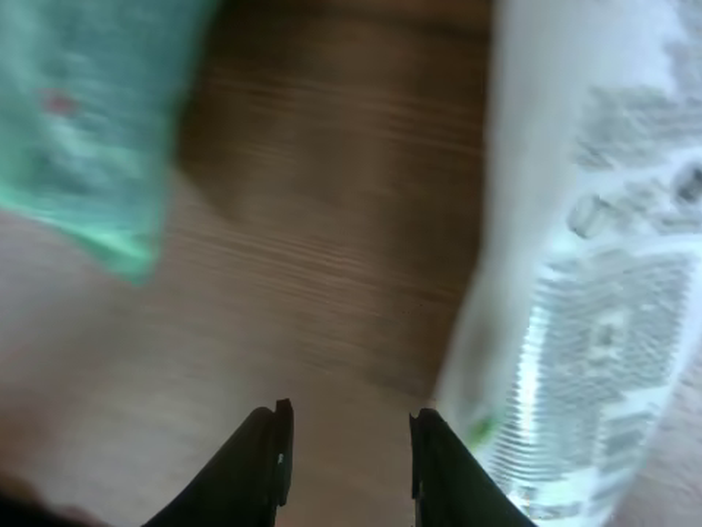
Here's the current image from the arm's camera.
> What's the camera depth reading for the point at (85, 431)?
(A) 13.5 in (B) 19.5 in (C) 9.4 in (D) 6.5 in
(C) 9.4 in
> need distance the point at (189, 192) to the point at (677, 360)
(A) 5.2 in (B) 2.5 in (C) 0.6 in (D) 1.2 in
(A) 5.2 in
> Is the point at (663, 469) further back in the scene than the point at (677, 360)?
(A) No (B) Yes
(B) Yes
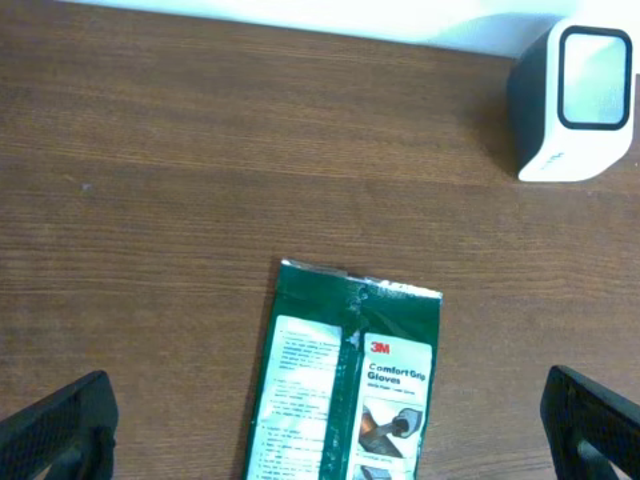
> What's the camera depth reading for the point at (26, 150)?
(A) 13.6 in (B) 3.1 in (C) 1.4 in (D) 6.4 in
(A) 13.6 in
> need distance the point at (274, 239) to the point at (26, 150)
(A) 14.8 in (B) 8.1 in
(B) 8.1 in
> Is the point at (596, 427) further back in the scene than the point at (492, 124)?
(A) Yes (B) No
(B) No
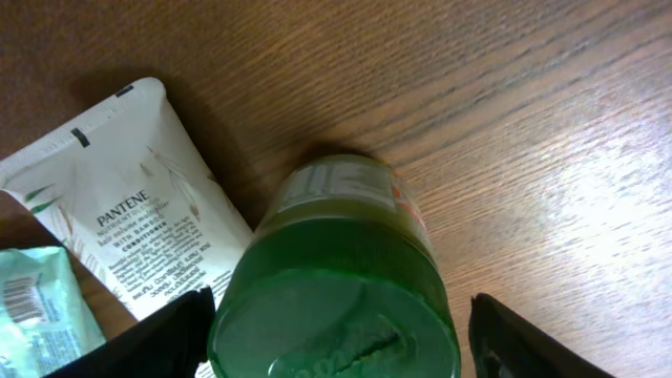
> What's the camera depth reading for the point at (53, 286)?
(A) 6.8 in (B) 1.4 in (C) 14.7 in (D) 3.1 in
(A) 6.8 in
> need distance the point at (479, 15) to the point at (53, 286)
(A) 47.1 in (B) 9.2 in (C) 27.3 in (D) 15.8 in
(B) 9.2 in
> Is the point at (479, 15) further back in the scene than the point at (542, 360)?
(A) No (B) Yes
(B) Yes
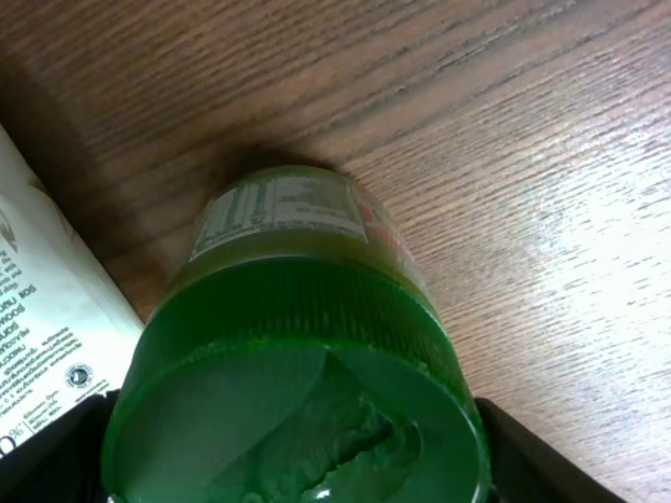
> What's the camera depth reading for the point at (252, 328)?
(A) 1.3 in (B) 2.6 in
(B) 2.6 in
> need distance the point at (252, 328) to the point at (149, 298)
(A) 4.2 in (B) 17.0 in (C) 2.1 in (D) 8.4 in
(A) 4.2 in
> Is the point at (255, 83) further back in the scene than the point at (157, 356)?
(A) No (B) Yes
(B) Yes
